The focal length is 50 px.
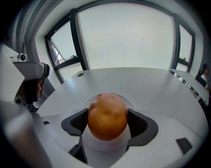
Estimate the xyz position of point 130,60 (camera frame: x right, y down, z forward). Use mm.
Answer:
(332, -319, 616)

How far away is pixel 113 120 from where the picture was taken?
57 millimetres

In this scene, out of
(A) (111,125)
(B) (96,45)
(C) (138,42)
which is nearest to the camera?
(A) (111,125)

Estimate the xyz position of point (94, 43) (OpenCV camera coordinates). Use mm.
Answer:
(-171, -566, 581)

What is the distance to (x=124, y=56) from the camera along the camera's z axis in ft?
1.97

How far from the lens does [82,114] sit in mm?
62

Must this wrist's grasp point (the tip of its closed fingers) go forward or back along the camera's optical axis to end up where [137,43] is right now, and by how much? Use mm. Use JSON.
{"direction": "forward", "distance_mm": 346}

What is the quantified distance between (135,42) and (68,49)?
1134 millimetres

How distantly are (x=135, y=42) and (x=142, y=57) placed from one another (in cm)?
21.5

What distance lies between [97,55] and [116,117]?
30.78 inches

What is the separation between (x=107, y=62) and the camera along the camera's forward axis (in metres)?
0.69

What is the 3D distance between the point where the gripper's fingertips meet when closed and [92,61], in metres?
0.78

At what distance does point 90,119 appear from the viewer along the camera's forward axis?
2.39 inches

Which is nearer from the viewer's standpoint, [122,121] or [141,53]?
[122,121]

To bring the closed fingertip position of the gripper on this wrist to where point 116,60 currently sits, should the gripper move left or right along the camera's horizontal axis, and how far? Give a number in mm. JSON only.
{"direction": "right", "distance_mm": 146}

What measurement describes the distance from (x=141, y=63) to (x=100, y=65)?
1.998 feet

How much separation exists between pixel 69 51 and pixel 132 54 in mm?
1114

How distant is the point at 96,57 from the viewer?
27.29 inches

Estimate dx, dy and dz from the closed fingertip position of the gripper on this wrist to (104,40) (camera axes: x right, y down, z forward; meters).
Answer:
(-0.023, -0.626, 0.423)

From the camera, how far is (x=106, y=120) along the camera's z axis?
5.7 cm

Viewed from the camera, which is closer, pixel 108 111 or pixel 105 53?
pixel 108 111

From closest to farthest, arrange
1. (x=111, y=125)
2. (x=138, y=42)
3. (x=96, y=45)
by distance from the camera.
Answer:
(x=111, y=125) → (x=138, y=42) → (x=96, y=45)

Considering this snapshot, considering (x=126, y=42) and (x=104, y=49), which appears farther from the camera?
(x=104, y=49)

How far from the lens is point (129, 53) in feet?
1.85

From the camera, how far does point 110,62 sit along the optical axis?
0.69m

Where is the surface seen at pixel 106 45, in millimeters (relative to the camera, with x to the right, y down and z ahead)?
(0, -509, 570)

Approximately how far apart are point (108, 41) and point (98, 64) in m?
0.36
